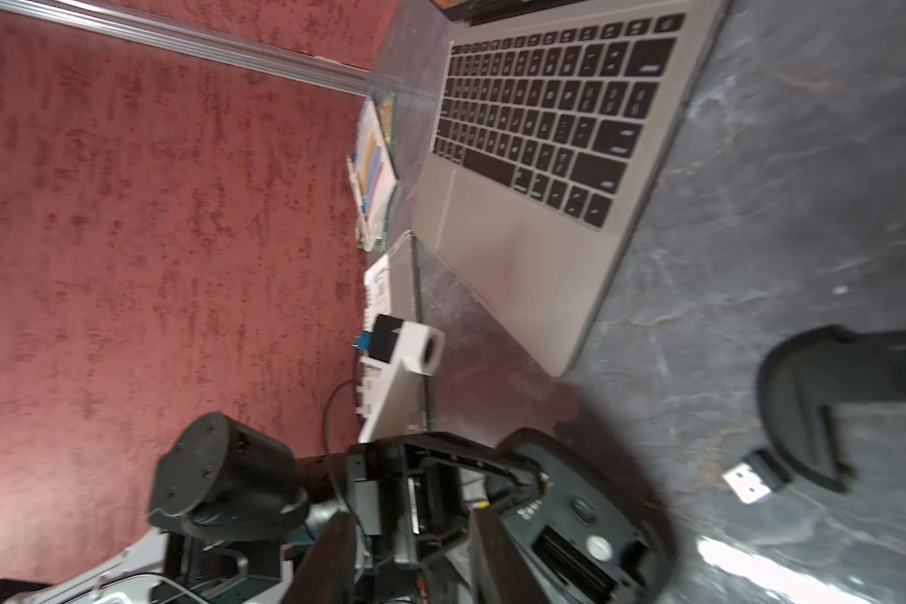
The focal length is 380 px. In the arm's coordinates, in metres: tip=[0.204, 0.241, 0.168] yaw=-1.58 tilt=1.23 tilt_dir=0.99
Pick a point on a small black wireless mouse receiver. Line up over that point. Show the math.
Small black wireless mouse receiver: pixel (754, 483)
Spot straight below the gripper: (772, 462)
Error right in the image ≈ -0.006 m
Error up in the image ≈ -0.010 m
Image right, in the arm's axes = (cos(yaw), sin(yaw)) = (cos(-1.58), sin(-1.58)) = (-0.009, -1.000)
Image up, in the arm's axes = (-sin(yaw), cos(yaw)) = (1.000, -0.009)
Move = error right × image right + error up × image up = -0.006 × (-0.009, -1.000) + (-0.010) × (1.000, -0.009) = (-0.010, 0.006) m
New position = tip + move = (0.204, 0.241) + (-0.010, 0.006) = (0.194, 0.247) m
Length of the move = √((-0.010)² + 0.006²) = 0.012 m
Lined up before the move (within 0.02 m)? 0.012 < 0.02, so yes
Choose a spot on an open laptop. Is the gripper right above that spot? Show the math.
Open laptop: pixel (529, 247)
Spot straight below the gripper: (772, 462)
Error right in the image ≈ -0.133 m
Error up in the image ≈ 0.113 m
Image right, in the arm's axes = (cos(yaw), sin(yaw)) = (cos(-1.58), sin(-1.58)) = (-0.009, -1.000)
Image up, in the arm's axes = (-sin(yaw), cos(yaw)) = (1.000, -0.009)
Move = error right × image right + error up × image up = -0.133 × (-0.009, -1.000) + 0.113 × (1.000, -0.009) = (0.114, 0.132) m
New position = tip + move = (0.204, 0.241) + (0.114, 0.132) = (0.318, 0.373) m
Length of the move = √(0.114² + 0.132²) = 0.174 m
Lined up (within 0.02 m)? 0.174 ≥ 0.02, so no
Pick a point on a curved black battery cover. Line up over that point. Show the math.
Curved black battery cover: pixel (813, 406)
Spot straight below the gripper: (772, 462)
Error right in the image ≈ 0.017 m
Error up in the image ≈ 0.024 m
Image right, in the arm's axes = (cos(yaw), sin(yaw)) = (cos(-1.58), sin(-1.58)) = (-0.009, -1.000)
Image up, in the arm's axes = (-sin(yaw), cos(yaw)) = (1.000, -0.009)
Move = error right × image right + error up × image up = 0.017 × (-0.009, -1.000) + 0.024 × (1.000, -0.009) = (0.024, -0.017) m
New position = tip + move = (0.204, 0.241) + (0.024, -0.017) = (0.228, 0.224) m
Length of the move = √(0.024² + (-0.017)²) = 0.029 m
Lined up before the move (within 0.02 m)? 0.029 ≥ 0.02, so no
